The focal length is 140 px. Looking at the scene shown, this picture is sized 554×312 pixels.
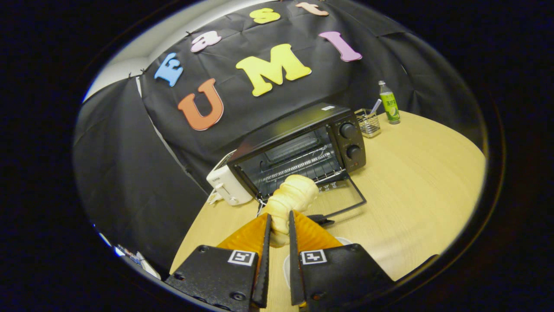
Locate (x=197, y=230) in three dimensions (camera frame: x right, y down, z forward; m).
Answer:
(-0.316, 0.299, 0.410)

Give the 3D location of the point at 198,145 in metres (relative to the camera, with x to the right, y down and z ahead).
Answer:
(-0.517, -0.115, 0.777)

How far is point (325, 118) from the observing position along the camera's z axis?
0.889ft

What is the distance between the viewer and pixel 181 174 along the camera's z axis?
0.789 m

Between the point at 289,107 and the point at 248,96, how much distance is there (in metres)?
0.229

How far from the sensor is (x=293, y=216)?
12.6cm

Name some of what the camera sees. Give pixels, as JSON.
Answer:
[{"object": "black cloth wall", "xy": [121, 173]}, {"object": "light wooden table", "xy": [415, 182]}, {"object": "pale wall", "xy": [143, 47]}]

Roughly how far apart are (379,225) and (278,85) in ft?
2.471

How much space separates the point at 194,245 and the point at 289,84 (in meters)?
0.893

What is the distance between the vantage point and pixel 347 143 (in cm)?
29.2

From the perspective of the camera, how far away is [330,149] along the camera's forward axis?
41.0cm

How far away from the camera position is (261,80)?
2.049 feet

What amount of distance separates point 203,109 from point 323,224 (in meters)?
0.850

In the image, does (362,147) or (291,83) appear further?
(291,83)

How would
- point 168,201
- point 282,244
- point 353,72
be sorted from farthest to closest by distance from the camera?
1. point 168,201
2. point 353,72
3. point 282,244

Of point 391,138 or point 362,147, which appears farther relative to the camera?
point 391,138

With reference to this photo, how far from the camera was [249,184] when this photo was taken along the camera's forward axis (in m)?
0.364

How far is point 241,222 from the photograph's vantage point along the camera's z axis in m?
0.372
